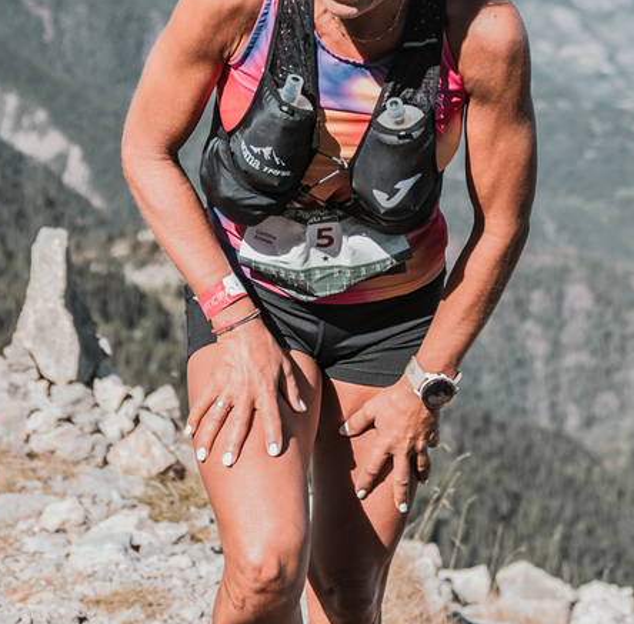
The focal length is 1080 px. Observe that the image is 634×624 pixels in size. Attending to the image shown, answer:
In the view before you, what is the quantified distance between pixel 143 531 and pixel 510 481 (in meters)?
63.2

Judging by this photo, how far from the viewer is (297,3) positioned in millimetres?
3017

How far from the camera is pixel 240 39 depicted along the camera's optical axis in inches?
122

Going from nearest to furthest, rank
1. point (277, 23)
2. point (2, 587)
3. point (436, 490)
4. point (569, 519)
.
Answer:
point (277, 23) → point (2, 587) → point (436, 490) → point (569, 519)

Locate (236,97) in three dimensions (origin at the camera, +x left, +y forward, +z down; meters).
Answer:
(0.24, 3.15, -0.63)

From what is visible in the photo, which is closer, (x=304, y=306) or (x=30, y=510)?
(x=304, y=306)

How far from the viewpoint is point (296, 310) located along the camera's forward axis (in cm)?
343

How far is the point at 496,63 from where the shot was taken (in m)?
3.07

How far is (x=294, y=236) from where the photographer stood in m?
3.30

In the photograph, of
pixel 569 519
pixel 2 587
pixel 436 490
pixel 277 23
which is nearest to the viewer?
pixel 277 23

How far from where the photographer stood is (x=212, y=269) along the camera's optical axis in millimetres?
3214

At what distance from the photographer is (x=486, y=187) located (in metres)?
3.29

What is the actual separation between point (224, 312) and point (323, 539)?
0.88m

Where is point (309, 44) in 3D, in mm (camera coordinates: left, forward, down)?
(22, 3025, -752)

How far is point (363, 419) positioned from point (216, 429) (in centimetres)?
53

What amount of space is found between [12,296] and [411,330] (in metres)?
55.8

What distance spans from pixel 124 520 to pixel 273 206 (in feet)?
13.4

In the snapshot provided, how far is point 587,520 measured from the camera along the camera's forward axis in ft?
240

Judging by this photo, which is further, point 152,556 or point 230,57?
point 152,556

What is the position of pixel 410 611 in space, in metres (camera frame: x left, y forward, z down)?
(-0.56, 6.50, 1.81)

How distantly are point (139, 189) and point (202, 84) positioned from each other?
37 centimetres

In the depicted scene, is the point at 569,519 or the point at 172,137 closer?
the point at 172,137

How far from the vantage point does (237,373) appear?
317cm
